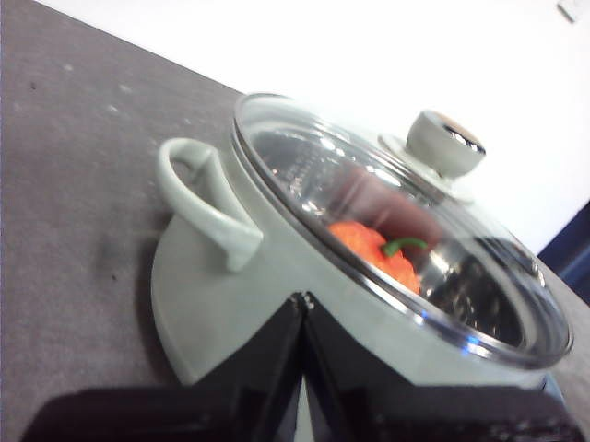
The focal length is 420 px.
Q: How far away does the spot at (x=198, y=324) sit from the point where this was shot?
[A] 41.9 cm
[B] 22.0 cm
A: [B]
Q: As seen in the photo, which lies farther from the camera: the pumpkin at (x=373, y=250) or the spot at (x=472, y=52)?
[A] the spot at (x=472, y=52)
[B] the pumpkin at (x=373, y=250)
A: [A]
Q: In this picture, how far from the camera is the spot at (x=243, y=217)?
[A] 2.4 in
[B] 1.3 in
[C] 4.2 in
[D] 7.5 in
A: [D]
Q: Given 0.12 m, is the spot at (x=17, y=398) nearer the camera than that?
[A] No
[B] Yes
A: [A]
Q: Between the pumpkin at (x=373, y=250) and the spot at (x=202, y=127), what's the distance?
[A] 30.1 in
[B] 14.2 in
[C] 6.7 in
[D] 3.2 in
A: [B]
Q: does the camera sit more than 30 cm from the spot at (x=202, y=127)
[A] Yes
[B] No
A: [A]
